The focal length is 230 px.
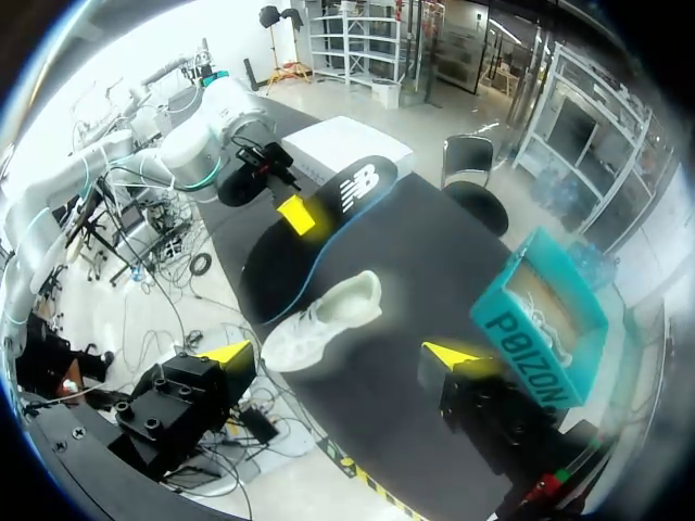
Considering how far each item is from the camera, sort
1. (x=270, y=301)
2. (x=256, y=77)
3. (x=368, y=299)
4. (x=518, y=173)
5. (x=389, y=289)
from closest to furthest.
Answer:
1. (x=270, y=301)
2. (x=368, y=299)
3. (x=389, y=289)
4. (x=518, y=173)
5. (x=256, y=77)

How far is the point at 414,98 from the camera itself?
2701 millimetres

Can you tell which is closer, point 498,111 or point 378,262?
point 378,262

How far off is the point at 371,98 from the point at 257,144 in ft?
11.87

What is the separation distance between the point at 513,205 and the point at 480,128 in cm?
168.9

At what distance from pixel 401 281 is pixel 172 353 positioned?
1118 mm

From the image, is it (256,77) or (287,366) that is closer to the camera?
(287,366)

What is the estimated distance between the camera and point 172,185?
0.37 metres

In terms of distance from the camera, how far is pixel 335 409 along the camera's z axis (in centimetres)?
41.0

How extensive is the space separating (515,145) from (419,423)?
3179 mm

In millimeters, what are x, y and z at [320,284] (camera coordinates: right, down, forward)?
(-47, 52, 553)

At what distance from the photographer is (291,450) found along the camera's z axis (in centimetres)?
84.1

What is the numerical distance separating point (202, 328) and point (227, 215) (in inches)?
38.23

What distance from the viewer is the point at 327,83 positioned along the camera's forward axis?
3.42 meters

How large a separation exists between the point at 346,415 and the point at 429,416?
0.590 ft

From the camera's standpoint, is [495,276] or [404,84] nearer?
[495,276]

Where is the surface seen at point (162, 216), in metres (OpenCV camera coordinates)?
(-1.668, -0.438, 1.648)

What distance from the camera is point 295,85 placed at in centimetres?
350.8

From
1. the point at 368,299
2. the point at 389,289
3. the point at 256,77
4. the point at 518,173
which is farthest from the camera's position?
the point at 256,77

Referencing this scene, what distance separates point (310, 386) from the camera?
0.44 metres

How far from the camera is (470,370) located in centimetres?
6.7

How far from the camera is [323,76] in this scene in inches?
146.76

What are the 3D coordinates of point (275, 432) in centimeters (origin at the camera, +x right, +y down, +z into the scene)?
(-31.9, 83.4, 87.1)
